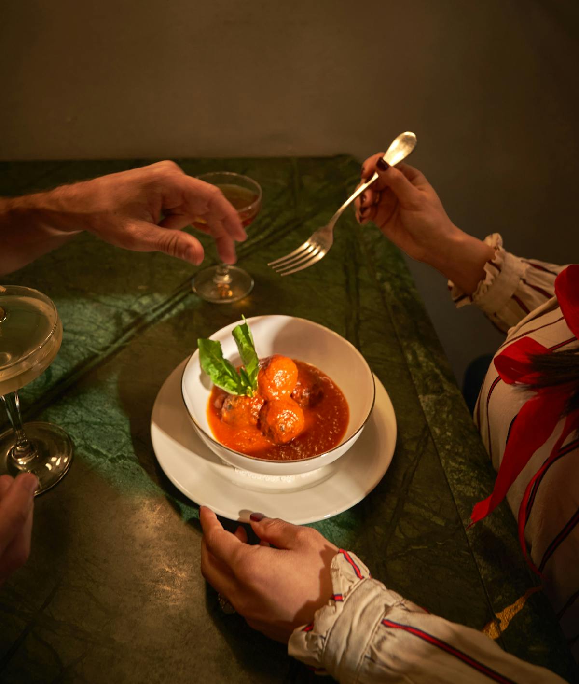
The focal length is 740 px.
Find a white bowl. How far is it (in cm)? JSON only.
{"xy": [300, 349], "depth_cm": 73.1}
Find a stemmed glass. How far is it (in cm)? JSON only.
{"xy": [224, 273], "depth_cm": 85.4}
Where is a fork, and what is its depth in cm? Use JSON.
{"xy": [326, 232], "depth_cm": 84.6}
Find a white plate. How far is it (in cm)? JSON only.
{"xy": [268, 488], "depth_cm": 62.8}
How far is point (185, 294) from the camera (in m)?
0.837
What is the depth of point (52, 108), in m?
1.045
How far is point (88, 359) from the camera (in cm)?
75.4
